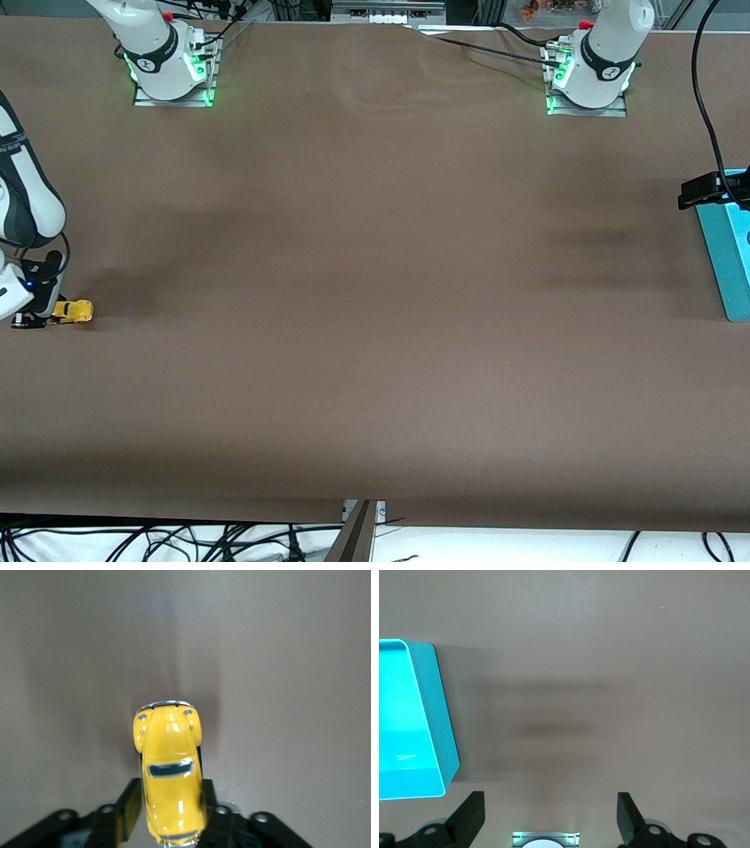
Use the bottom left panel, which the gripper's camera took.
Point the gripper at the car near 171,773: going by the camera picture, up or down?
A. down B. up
B
